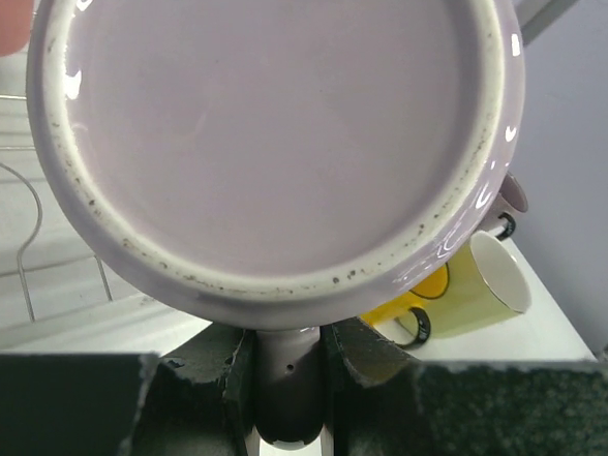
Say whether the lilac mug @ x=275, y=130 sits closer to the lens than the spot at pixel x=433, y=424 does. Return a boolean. False
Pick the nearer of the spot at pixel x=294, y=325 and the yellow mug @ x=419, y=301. spot at pixel x=294, y=325
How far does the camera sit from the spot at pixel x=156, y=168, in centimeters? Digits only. 8.5
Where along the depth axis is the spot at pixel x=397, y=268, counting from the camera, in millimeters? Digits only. 80
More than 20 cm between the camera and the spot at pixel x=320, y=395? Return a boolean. False
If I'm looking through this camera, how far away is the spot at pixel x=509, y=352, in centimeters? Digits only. 52.3
